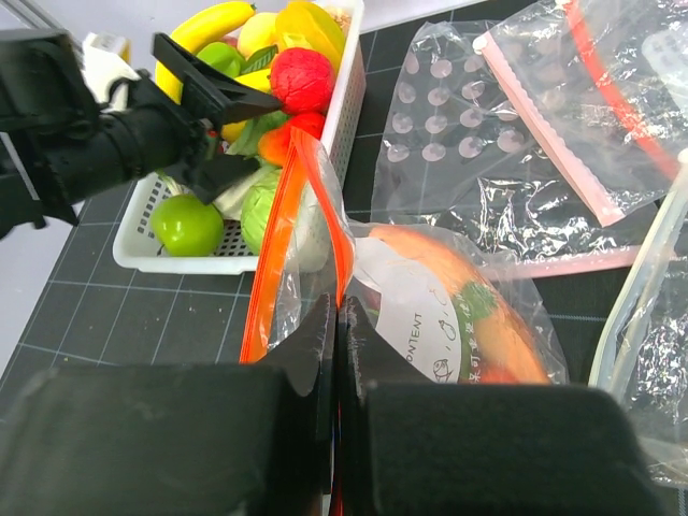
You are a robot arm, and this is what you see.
Query: Is the right half of the image free of the green apple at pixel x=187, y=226? Return JSON.
Result: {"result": "yes"}
Query: If each object's y is its pixel distance from the top edge of the image, which is farther from zero, the cabbage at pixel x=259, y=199 or the wrinkled red fruit at pixel x=302, y=74? Return JSON.
Result: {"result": "the cabbage"}
Query: To list the wrinkled red fruit at pixel x=302, y=74 after the green apple when naming things across the image from one edge to the other, which edge, left or right, do you begin at? Return JSON.
Result: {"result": "left"}
